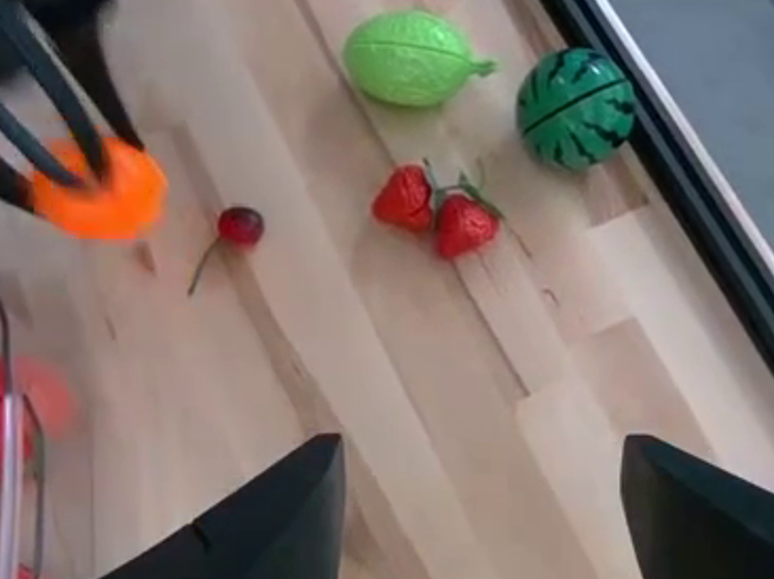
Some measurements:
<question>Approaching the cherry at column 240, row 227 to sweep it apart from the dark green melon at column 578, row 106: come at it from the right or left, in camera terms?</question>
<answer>right</answer>
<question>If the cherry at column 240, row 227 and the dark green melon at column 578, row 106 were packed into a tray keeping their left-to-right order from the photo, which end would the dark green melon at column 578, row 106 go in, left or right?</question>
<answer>right</answer>
